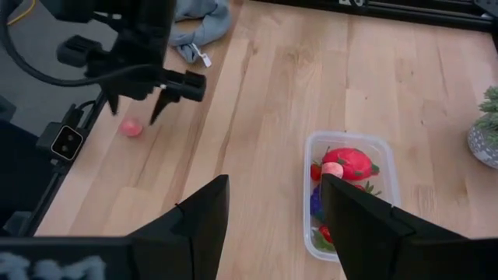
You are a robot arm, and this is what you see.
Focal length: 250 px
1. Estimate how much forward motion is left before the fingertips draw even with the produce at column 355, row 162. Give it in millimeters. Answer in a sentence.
Looking down the gripper's axis, the fingertips are behind the produce at column 355, row 162 by 220 mm.
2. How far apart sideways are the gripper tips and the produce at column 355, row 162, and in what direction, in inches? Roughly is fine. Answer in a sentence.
To line the gripper up with the produce at column 355, row 162, it needs to move 5 in to the right.
